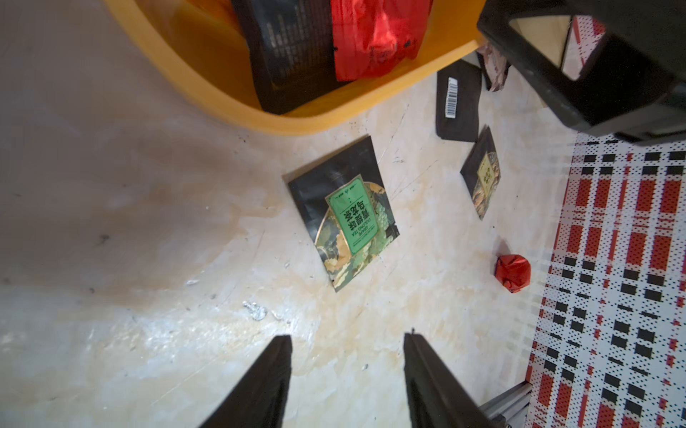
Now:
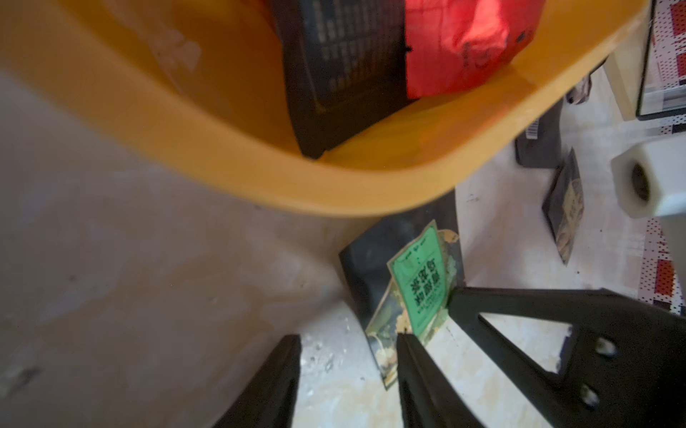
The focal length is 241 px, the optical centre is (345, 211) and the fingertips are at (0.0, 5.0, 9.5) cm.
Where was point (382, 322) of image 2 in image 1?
[325, 239]
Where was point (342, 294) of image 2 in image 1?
[295, 216]
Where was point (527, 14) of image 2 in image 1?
[409, 30]
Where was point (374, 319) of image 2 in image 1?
[319, 235]
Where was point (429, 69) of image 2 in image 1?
[349, 62]
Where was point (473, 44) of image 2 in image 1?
[375, 47]
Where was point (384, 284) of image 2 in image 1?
[323, 211]
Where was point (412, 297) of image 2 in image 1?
[346, 223]
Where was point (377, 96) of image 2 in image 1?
[315, 79]
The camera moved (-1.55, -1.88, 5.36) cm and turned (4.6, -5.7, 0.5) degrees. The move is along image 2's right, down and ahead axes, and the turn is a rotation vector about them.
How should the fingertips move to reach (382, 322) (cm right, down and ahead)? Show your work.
Same point in image 1: (325, 239)
Lens distortion: small
Without the rotation = (325, 239) rotated by (-4.6, 5.7, -0.5) degrees = (349, 259)
Disparity in y = 259 − 322 = -63 px
Pixels from centre = 259 − 211 = 48 px
Depth = (focal length × move down − pixels from centre × move ahead) / disparity = (241 × (-1.88) − 48 × 5.36) / (-63) = (-453.08 − 257.28) / (-63) = -710.36 / (-63) = 11.3 cm
Right of the camera ≈ 1.7 cm
Down from the camera ≈ 4.9 cm
Offset = (right, down, depth) − fingertips = (1.7, 4.9, 11.3) − (0.0, 5.0, 9.5) = (1.7, -0.1, 1.8) cm
Would closing now pinch that exact spot? no
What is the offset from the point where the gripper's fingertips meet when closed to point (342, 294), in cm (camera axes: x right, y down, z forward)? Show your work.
Same point in image 1: (295, 216)
Lens distortion: small, but non-square pixels can throw off triangulation
Depth ≈ 11.1 cm
Right of the camera ≈ -0.2 cm
Down from the camera ≈ 3.6 cm
Offset = (right, down, depth) − fingertips = (-0.2, 3.6, 11.1) − (0.0, 5.0, 9.5) = (-0.2, -1.4, 1.6) cm
Would closing now pinch that exact spot? no
